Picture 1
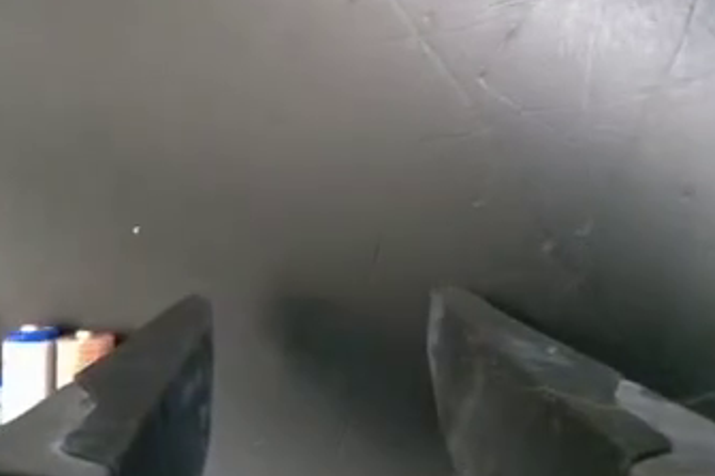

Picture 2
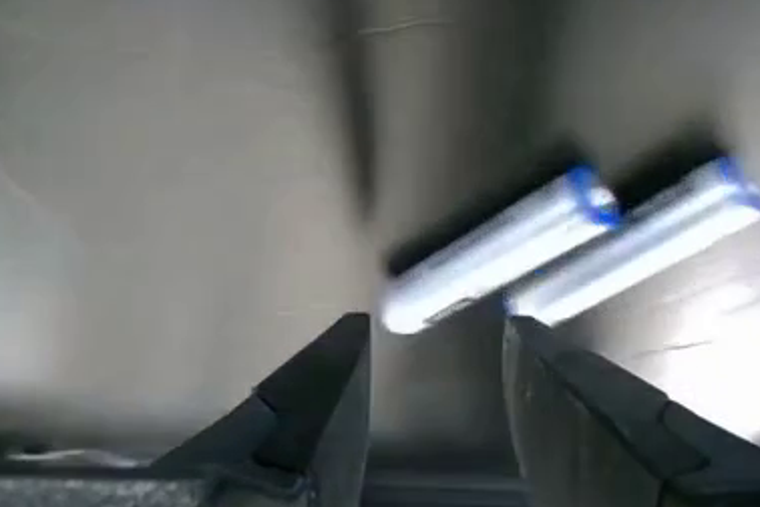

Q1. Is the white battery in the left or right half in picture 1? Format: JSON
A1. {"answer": "left"}

